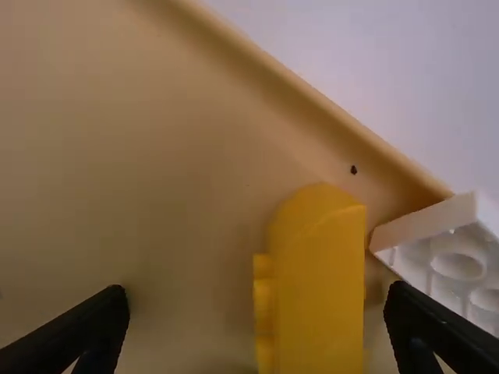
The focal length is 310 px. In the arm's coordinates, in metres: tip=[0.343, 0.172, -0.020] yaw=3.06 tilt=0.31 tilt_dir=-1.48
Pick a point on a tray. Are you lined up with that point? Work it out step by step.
Tray: at (157, 136)
Where the gripper would land: (257, 300)
Gap right in the picture ≈ -0.030 m
Gap up in the picture ≈ 0.051 m
Picture right, in the arm's axes = (cos(yaw), sin(yaw)) = (cos(3.06), sin(3.06)) = (-0.997, 0.082)
Picture up, in the arm's axes = (-sin(yaw), cos(yaw)) = (-0.082, -0.997)
Move = gap right × picture right + gap up × picture up = -0.030 × (-0.997, 0.082) + 0.051 × (-0.082, -0.997) = (0.026, -0.053) m
New position = tip + move = (0.343, 0.172) + (0.026, -0.053) = (0.369, 0.119) m
Distance to move = √(0.026² + (-0.053)²) = 0.059 m
Lined up (within 0.02 m)? 0.059 ≥ 0.02, so no
